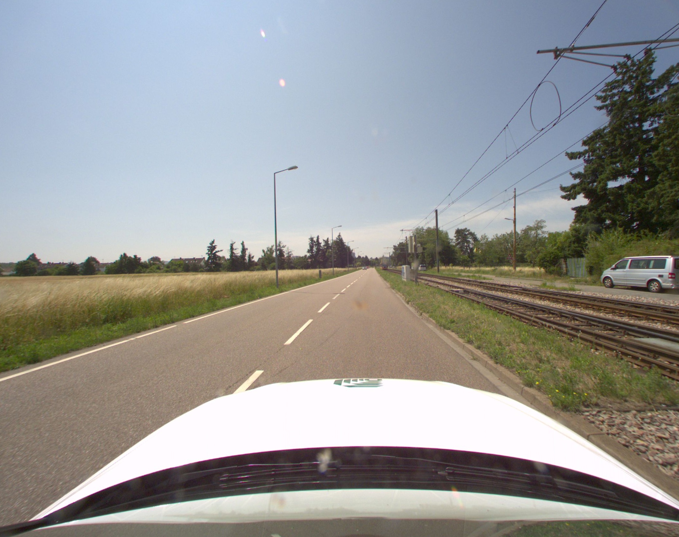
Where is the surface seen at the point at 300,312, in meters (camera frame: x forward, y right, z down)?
(10.52, -1.35, 1.52)

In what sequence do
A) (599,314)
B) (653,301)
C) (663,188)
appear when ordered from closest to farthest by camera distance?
(599,314) < (653,301) < (663,188)

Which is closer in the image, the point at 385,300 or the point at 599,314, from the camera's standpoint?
the point at 599,314

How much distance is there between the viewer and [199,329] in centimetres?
770

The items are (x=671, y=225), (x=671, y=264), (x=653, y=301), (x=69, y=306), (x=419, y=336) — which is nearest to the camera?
(x=419, y=336)

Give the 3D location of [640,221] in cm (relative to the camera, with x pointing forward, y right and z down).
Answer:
(2598, 2771, -423)

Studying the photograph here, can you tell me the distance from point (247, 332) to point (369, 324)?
3092mm

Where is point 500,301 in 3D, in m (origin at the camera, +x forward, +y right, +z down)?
(12.88, 7.18, 1.44)

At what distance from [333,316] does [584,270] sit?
90.6ft

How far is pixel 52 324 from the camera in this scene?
7256mm

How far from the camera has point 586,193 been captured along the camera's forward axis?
29.8m

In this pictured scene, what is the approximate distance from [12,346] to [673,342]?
39.6 feet

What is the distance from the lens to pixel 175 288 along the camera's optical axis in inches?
454

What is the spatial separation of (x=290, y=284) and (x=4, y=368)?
20.9 meters

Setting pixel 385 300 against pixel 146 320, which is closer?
pixel 146 320

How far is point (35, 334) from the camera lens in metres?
6.72

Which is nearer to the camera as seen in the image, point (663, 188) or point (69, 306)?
point (69, 306)

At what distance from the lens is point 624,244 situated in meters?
21.6

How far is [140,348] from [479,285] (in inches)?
840

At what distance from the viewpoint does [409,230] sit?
4955 cm

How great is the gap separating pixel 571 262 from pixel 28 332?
3551 centimetres

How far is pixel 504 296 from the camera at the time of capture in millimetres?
13077

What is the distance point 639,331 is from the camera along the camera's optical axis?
20.3 ft
